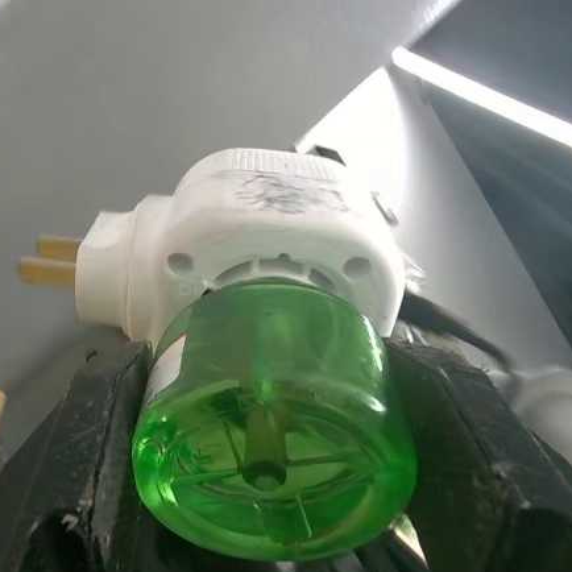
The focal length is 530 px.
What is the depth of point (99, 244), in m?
0.12
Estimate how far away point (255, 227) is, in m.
0.10
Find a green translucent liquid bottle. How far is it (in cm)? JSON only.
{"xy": [276, 454], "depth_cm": 7.7}
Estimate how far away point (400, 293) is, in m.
0.11
